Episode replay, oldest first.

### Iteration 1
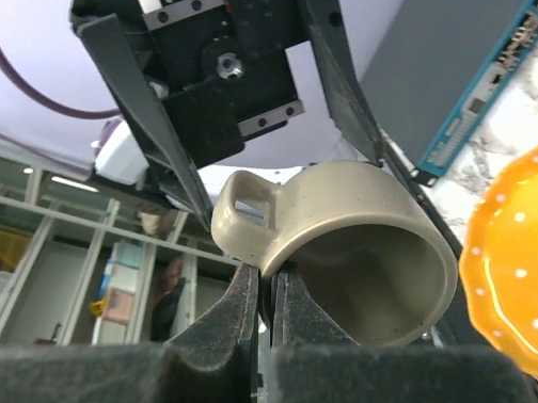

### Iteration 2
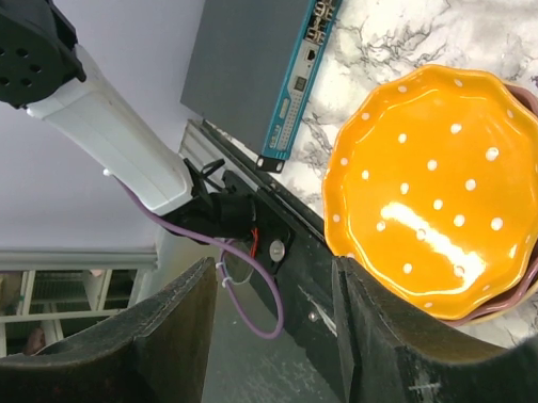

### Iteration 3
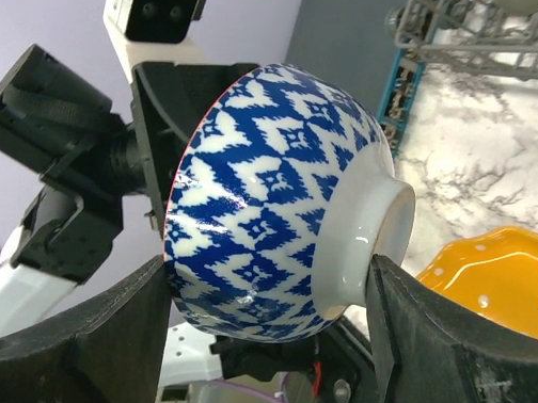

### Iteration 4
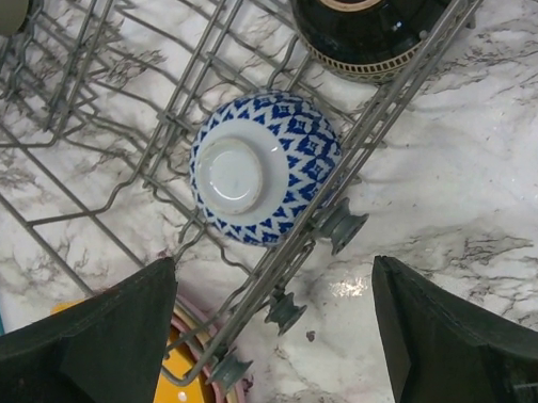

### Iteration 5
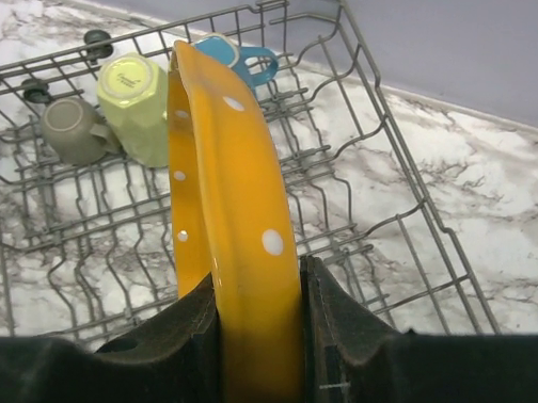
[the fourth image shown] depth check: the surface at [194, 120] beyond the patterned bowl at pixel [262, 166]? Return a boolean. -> true
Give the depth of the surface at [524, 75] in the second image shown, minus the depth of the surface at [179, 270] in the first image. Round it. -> -263 centimeters
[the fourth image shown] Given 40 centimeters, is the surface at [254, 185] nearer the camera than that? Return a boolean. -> true
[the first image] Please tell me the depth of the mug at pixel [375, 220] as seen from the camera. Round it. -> about 12 centimeters
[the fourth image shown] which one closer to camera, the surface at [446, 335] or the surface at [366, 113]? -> the surface at [446, 335]
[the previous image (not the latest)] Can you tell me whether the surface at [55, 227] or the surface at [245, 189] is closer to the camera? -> the surface at [245, 189]
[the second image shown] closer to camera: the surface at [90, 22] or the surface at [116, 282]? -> the surface at [90, 22]
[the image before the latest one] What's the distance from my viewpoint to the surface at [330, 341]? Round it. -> about 32 centimeters
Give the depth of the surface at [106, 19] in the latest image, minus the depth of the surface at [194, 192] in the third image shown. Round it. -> 47 centimeters
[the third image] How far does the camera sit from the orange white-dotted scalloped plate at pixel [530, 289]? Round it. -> about 27 centimeters
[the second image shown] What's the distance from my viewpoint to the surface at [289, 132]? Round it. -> about 54 centimeters
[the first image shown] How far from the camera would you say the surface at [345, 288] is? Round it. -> about 17 centimeters
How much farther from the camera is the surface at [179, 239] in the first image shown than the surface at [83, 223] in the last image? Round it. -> 246 centimeters
